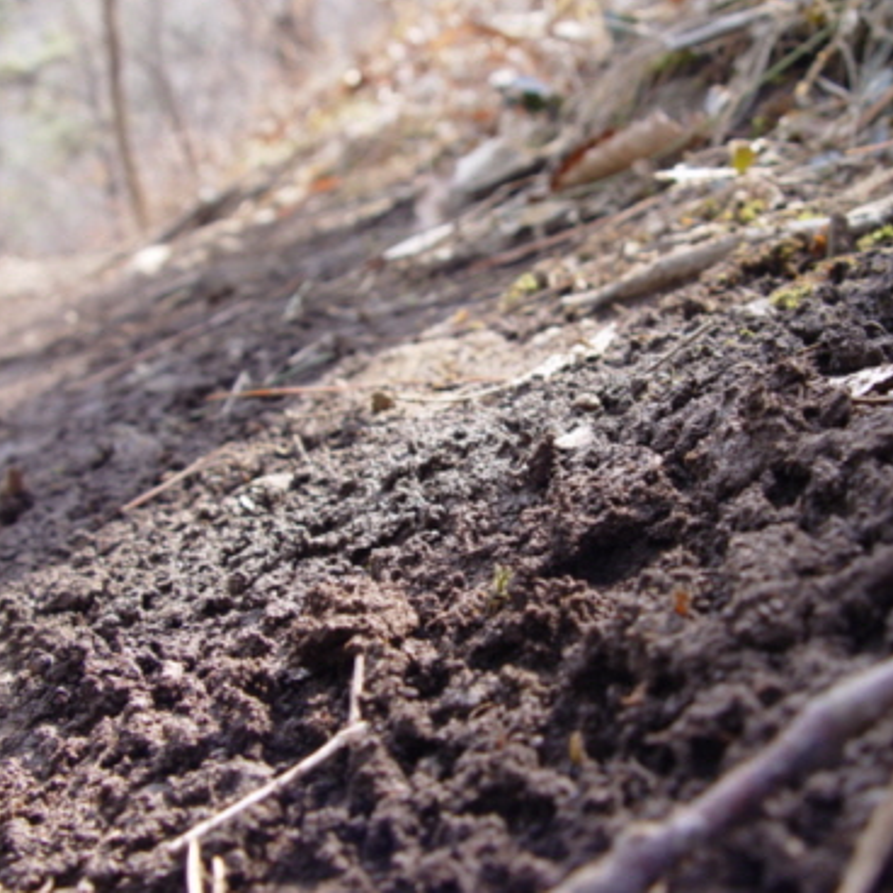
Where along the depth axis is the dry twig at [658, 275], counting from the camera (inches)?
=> About 17 inches from the camera.
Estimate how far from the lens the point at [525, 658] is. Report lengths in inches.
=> Somewhere near 10 inches.
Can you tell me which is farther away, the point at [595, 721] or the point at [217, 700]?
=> It's the point at [217, 700].
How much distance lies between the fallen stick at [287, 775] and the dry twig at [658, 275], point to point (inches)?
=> My estimate is 10 inches.
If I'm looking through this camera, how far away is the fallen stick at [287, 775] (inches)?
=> Roughly 10 inches from the viewpoint.
